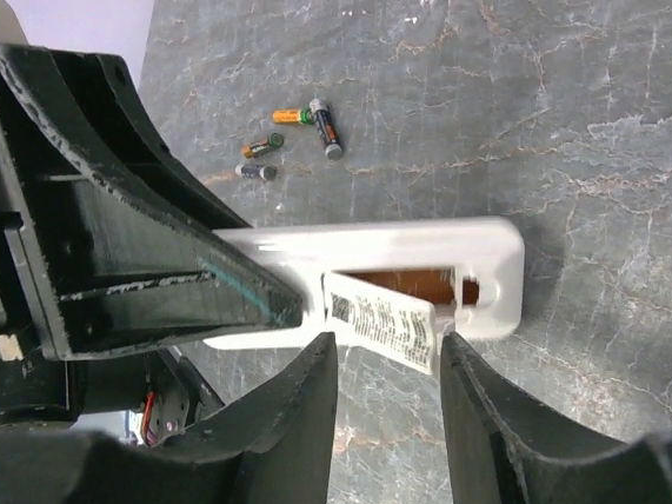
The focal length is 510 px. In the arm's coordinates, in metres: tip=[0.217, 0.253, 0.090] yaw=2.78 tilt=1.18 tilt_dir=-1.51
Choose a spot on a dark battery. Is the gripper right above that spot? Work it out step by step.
Dark battery: pixel (318, 106)
Where the gripper would land: (414, 341)
Error right in the image ≈ -0.137 m
Error up in the image ≈ 0.144 m
Image right, in the arm's axes = (cos(yaw), sin(yaw)) = (cos(2.78), sin(2.78)) = (-0.935, 0.354)
Image up, in the arm's axes = (-sin(yaw), cos(yaw)) = (-0.354, -0.935)
Move = error right × image right + error up × image up = -0.137 × (-0.935, 0.354) + 0.144 × (-0.354, -0.935) = (0.077, -0.183) m
Target = tip + move = (0.217, 0.253) + (0.077, -0.183) = (0.294, 0.070) m
Length of the move = √(0.077² + (-0.183)²) = 0.199 m
Lined up (within 0.02 m)? 0.199 ≥ 0.02, so no
